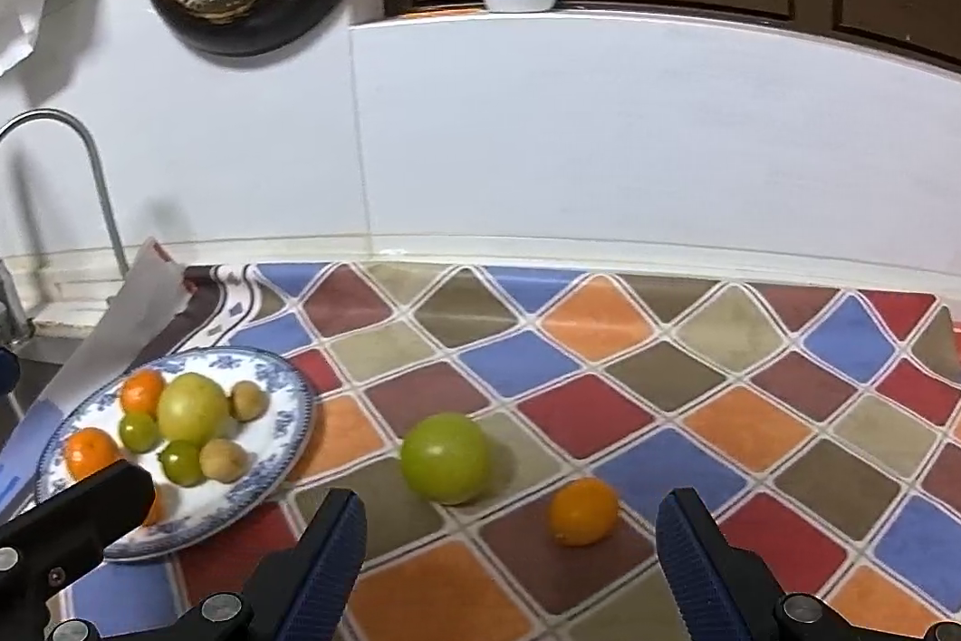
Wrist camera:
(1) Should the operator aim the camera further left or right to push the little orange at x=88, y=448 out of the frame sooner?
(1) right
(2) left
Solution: 1
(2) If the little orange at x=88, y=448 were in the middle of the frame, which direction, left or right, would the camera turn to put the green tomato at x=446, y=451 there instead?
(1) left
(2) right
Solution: 2
